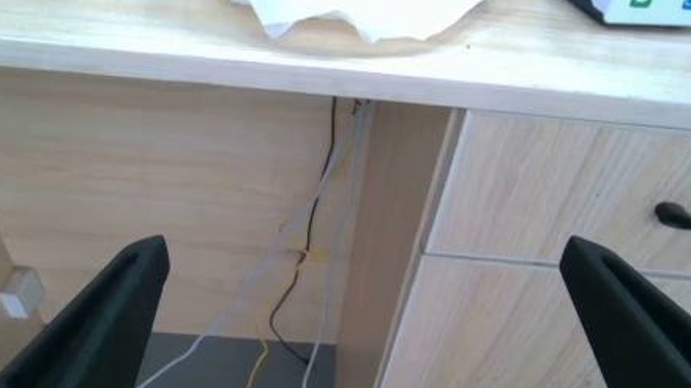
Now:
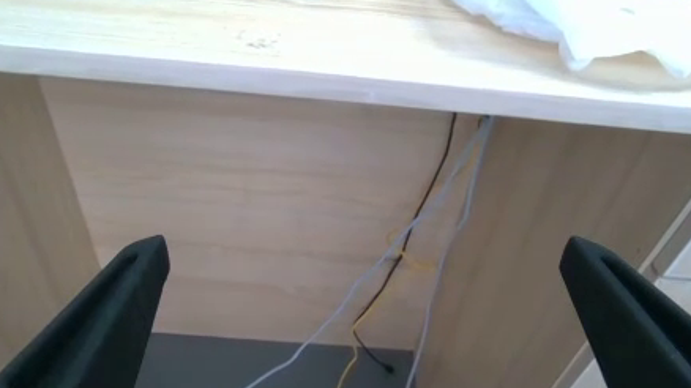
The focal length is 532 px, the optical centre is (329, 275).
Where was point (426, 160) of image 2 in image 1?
[316, 149]
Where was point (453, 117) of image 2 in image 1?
[333, 104]
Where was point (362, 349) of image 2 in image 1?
[277, 343]
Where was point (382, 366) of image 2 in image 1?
[301, 360]
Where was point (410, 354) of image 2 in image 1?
[332, 348]
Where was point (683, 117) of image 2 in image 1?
[365, 82]
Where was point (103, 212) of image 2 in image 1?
[5, 202]
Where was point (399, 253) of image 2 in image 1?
[304, 244]
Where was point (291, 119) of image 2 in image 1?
[175, 107]
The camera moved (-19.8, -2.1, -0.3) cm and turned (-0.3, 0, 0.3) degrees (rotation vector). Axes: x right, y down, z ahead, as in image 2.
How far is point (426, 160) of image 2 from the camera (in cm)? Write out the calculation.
Same point in image 1: (316, 149)
Lens distortion: small
With the camera's turn undone = (316, 149) rotated by (0.3, 0, -0.3) degrees = (315, 146)
Shift in x = 315 − 426 = -111 px
Pixels from centre = 315 − 329 = -14 px
Depth = (focal length × move right − pixels from centre × move ahead) ÷ shift = (532 × (-19.8) − (-14) × (-0.3)) ÷ (-111) = (-10533.6 − 4.2) ÷ (-111) = -10537.8 ÷ (-111) = 94.9 cm
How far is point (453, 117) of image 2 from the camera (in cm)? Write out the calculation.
Same point in image 1: (333, 104)
Lens distortion: small
With the camera's turn undone = (333, 104) rotated by (0.3, 0, -0.3) degrees = (332, 101)
Shift in x = 332 − 453 = -121 px
Pixels from centre = 332 − 329 = 3 px
Depth = (focal length × move right − pixels from centre × move ahead) ÷ shift = (532 × (-19.8) − 3 × (-0.3)) ÷ (-121) = (-10533.6 − (-0.9)) ÷ (-121) = -10532.7 ÷ (-121) = 87.0 cm
